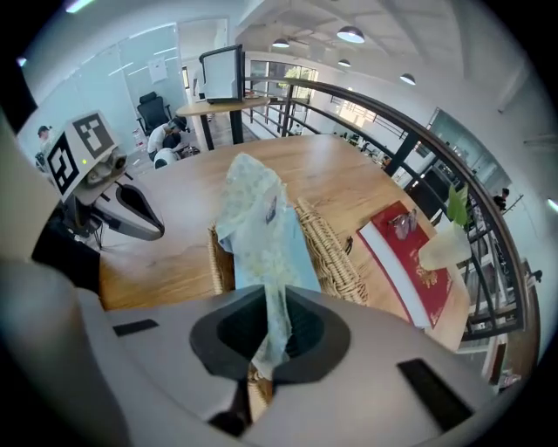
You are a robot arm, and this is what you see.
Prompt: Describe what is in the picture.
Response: A gripper holds a crumpled, translucent patterned item over a wicker basket on a wooden table, with a red book and a potted plant to the right and an office-like room behind.

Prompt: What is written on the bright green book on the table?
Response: The book is red, not green.

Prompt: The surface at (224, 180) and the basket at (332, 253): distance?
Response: 312 mm.

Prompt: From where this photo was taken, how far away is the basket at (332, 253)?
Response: 145 mm.

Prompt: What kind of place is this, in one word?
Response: Office

